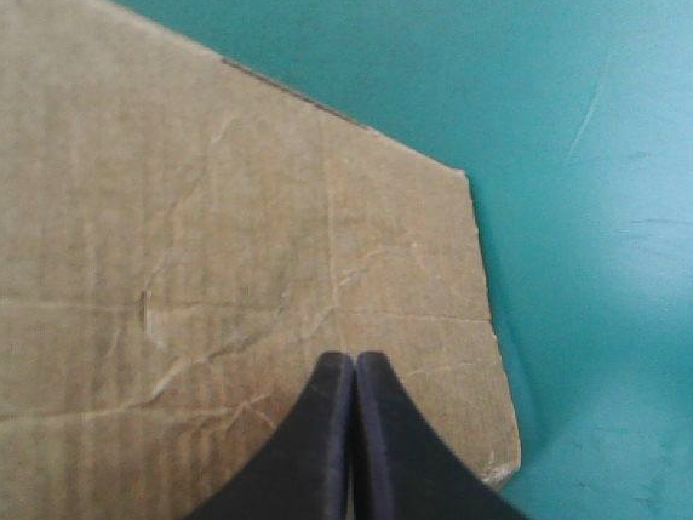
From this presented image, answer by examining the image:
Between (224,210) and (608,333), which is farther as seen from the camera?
(608,333)

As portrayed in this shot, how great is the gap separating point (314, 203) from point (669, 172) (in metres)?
0.11

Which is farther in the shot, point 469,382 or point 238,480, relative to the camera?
point 469,382

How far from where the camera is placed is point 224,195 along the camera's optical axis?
12.1 cm

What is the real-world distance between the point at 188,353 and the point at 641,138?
0.15 m

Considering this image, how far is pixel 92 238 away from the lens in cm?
9.8

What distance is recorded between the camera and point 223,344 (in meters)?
0.11

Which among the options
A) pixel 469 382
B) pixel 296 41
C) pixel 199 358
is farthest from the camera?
pixel 296 41

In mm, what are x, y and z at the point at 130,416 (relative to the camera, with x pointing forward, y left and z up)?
(97, 34, -25)

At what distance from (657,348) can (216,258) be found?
5.56 inches

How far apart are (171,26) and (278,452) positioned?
0.997ft

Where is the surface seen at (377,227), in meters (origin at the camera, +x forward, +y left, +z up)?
(0.164, -0.008, 0.009)

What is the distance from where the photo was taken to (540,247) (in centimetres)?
20.7

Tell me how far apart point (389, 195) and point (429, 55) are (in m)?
0.09

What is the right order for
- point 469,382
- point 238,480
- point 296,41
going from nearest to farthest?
1. point 238,480
2. point 469,382
3. point 296,41

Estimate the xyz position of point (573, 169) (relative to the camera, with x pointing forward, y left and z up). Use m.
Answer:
(0.201, -0.076, 0.031)

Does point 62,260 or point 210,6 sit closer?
point 62,260

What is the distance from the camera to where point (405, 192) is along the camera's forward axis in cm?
18.0

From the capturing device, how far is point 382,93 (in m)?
0.25

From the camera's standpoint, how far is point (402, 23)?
240mm

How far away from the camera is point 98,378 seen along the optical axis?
0.09m

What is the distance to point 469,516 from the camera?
0.07m

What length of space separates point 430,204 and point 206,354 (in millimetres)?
104
